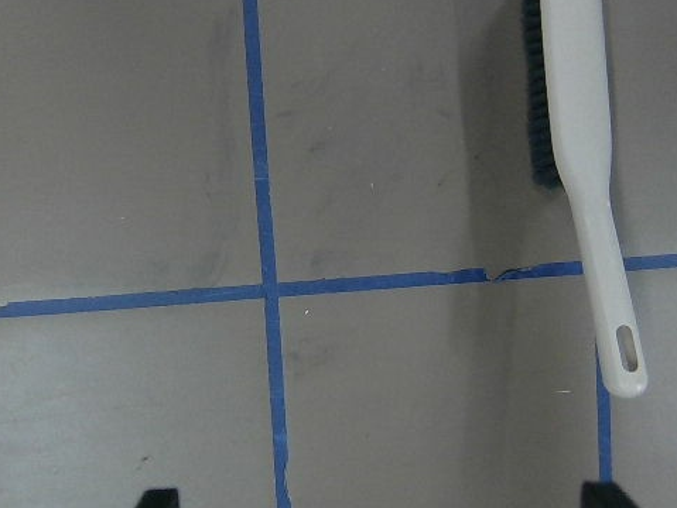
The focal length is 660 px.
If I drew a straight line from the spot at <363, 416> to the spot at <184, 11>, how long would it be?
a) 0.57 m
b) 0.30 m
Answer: b)
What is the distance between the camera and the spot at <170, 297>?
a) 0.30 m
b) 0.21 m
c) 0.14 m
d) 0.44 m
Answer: d)
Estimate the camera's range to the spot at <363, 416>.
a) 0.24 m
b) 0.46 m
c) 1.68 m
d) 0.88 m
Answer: b)
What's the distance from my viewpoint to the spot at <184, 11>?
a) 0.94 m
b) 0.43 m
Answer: b)
